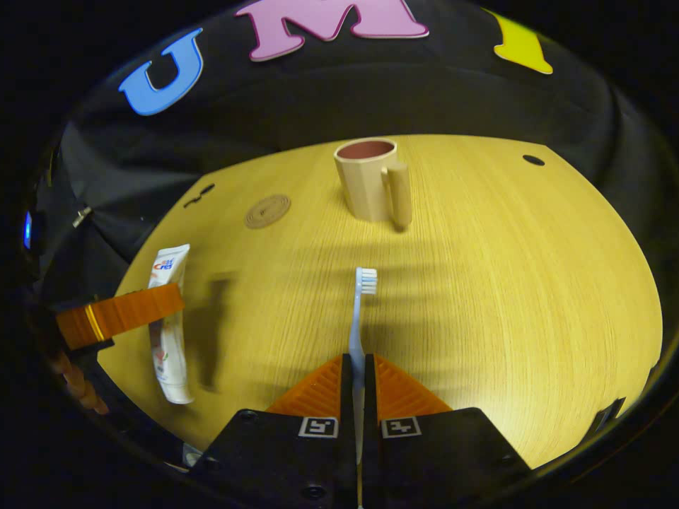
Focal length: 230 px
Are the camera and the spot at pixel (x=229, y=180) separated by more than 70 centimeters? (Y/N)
N.
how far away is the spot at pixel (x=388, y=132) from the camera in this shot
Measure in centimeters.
47.8 centimeters.
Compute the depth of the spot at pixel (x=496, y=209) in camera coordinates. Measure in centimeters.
25.6 centimeters.
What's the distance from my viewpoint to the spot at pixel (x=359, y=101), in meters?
0.396 meters.
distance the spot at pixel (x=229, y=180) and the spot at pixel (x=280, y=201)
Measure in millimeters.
283 millimeters.
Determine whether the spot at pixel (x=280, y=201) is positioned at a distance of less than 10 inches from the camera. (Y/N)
N.
